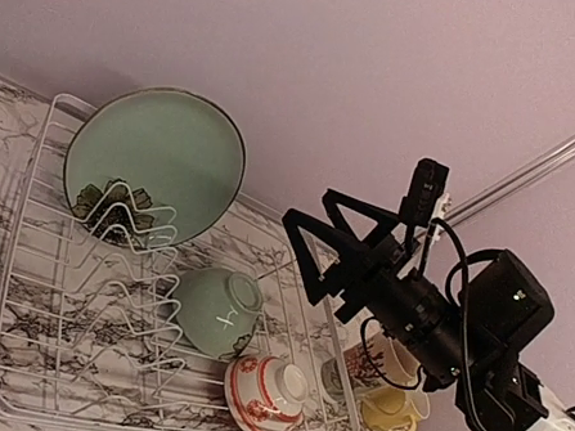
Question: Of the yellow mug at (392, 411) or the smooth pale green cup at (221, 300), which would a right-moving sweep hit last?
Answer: The yellow mug

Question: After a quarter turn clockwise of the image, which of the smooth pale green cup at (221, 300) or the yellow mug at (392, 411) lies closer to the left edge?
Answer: The yellow mug

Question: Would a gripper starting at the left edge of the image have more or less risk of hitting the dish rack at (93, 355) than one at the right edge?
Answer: More

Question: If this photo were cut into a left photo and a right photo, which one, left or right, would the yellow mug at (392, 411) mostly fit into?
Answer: Right

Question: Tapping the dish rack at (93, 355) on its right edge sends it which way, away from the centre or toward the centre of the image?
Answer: Away from the centre

